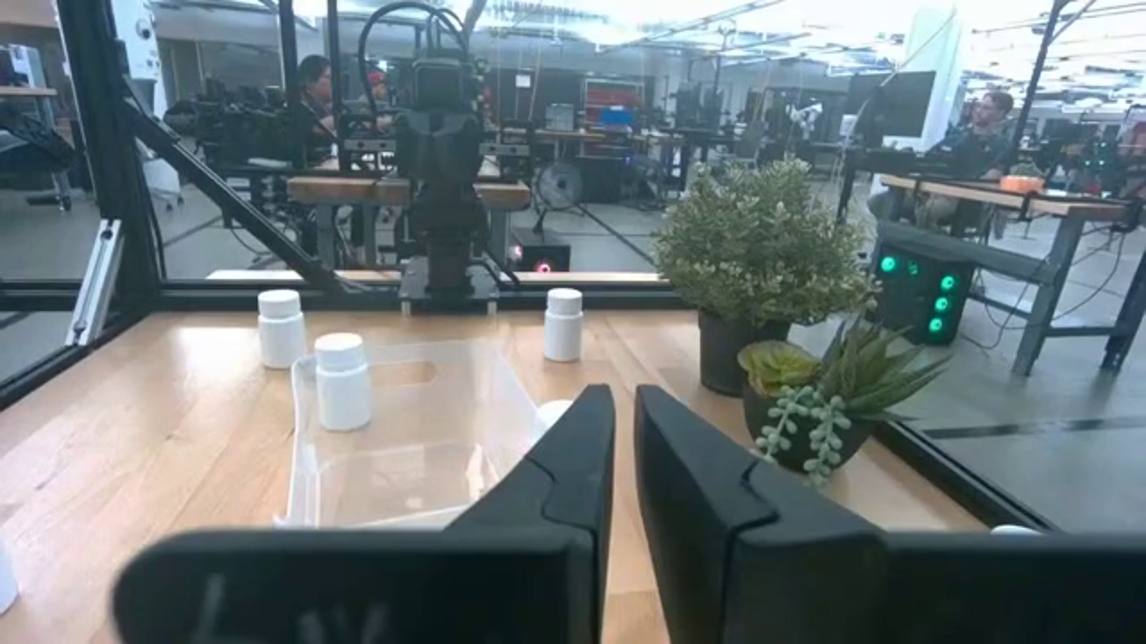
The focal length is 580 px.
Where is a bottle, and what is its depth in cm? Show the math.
Position in the image: (280, 306)
Edge pixels: (282, 290), (282, 367)
Size in the image = 367 − 290 = 77 px
True size ≈ 7.4 cm
Distance = focal length × true size / size in the image = 580 × 7.4 / 77 = 55.7 cm
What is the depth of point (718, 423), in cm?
50.6
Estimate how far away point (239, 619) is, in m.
0.04
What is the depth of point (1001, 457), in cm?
230.6
